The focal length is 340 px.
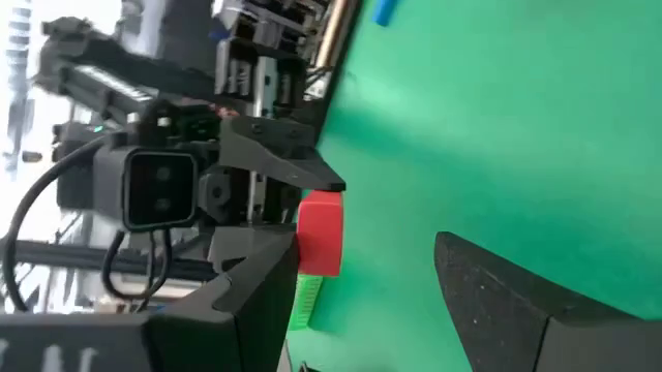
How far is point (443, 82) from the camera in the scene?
1.076 ft

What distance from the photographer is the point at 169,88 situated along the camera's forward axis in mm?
494

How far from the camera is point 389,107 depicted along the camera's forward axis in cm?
41.5

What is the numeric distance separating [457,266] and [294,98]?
7.12 inches

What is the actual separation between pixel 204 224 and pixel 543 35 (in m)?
0.270

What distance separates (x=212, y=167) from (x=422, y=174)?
19.9cm

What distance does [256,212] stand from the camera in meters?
0.220

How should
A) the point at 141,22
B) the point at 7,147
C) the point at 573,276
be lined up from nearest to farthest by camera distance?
1. the point at 573,276
2. the point at 7,147
3. the point at 141,22

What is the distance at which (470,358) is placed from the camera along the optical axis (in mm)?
84

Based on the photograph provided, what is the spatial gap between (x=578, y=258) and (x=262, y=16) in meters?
4.407

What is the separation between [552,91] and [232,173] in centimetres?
21.7

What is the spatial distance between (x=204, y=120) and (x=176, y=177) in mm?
129

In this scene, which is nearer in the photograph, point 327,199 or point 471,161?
point 327,199

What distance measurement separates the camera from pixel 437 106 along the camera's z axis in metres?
0.328

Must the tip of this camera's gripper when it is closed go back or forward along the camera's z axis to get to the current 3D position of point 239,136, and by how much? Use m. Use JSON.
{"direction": "forward", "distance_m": 0.077}

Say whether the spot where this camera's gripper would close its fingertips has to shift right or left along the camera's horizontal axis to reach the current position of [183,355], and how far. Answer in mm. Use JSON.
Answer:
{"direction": "left", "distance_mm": 30}

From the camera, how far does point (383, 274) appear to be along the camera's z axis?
1.145ft

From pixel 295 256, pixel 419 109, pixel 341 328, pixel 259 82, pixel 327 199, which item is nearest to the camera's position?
pixel 295 256

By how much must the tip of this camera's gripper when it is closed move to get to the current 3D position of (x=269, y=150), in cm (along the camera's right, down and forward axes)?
(-4.5, -3.9, 7.3)

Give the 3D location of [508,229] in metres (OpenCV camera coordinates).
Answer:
(0.120, 0.028, 0.227)

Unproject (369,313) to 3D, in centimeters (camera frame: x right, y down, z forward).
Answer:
(3.9, 13.4, 35.5)

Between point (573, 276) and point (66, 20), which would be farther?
point (66, 20)

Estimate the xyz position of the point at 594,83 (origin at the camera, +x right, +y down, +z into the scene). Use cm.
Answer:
(15.6, -6.3, 19.6)

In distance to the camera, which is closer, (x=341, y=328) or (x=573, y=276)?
(x=573, y=276)

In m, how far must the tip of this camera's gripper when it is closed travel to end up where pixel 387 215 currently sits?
0.263

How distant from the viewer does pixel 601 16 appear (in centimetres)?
20.1

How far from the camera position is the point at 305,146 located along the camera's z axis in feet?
0.700
